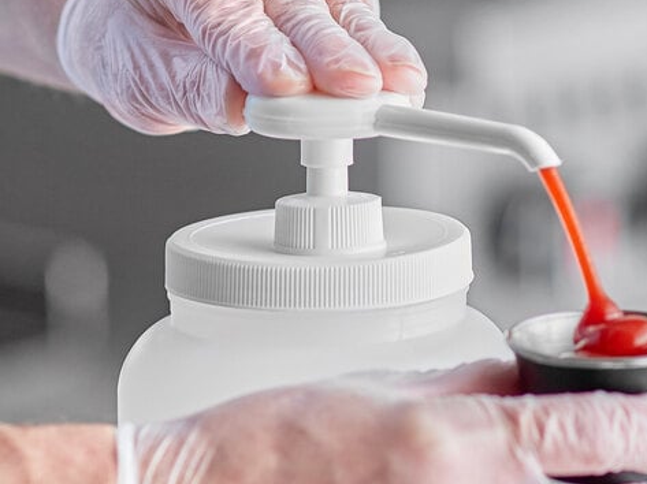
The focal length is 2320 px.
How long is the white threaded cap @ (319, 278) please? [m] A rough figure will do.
around 0.11 metres

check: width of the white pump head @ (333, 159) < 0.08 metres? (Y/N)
Y

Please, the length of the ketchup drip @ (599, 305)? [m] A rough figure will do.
around 0.07 metres

